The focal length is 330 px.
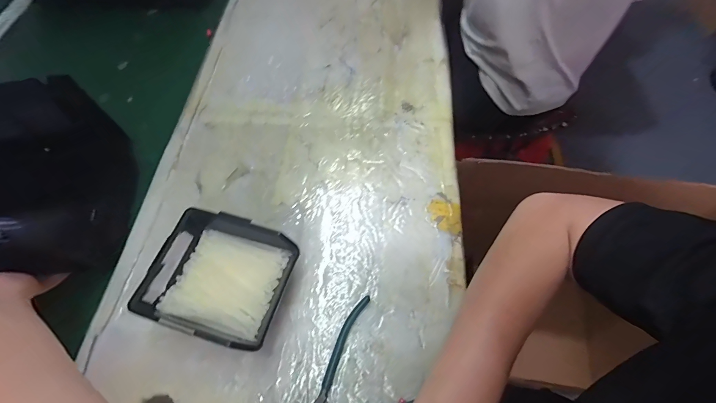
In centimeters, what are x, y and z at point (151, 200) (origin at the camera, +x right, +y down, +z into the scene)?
(-28.1, -0.2, 45.4)

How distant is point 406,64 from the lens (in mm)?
579

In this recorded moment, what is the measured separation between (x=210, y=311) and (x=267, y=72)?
407 millimetres

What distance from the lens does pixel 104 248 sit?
41.2 cm

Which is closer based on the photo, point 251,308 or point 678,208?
point 251,308

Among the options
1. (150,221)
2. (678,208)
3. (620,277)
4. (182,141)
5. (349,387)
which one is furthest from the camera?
(678,208)

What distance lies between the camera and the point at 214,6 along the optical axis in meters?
0.734

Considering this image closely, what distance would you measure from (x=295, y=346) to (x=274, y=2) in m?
0.637

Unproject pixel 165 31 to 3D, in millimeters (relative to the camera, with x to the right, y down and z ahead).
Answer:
(-407, -358, 707)

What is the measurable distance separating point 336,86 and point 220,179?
236 mm

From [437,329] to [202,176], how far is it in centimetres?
36.9

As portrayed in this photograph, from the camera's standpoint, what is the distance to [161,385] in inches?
13.80

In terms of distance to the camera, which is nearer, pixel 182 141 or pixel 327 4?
pixel 182 141

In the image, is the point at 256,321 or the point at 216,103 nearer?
the point at 256,321

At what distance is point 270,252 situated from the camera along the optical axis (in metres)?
0.381

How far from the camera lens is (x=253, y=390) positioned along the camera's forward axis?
34.7cm

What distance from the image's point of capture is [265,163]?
0.483 meters

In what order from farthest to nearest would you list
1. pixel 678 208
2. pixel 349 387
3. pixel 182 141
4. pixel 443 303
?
pixel 678 208 → pixel 182 141 → pixel 443 303 → pixel 349 387

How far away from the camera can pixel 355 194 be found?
0.455 meters

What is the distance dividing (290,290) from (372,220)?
13.3 cm

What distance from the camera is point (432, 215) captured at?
43.9 cm

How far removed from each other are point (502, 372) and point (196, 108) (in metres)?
0.547

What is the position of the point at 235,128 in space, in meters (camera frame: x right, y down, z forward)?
(-0.189, -0.112, 0.518)
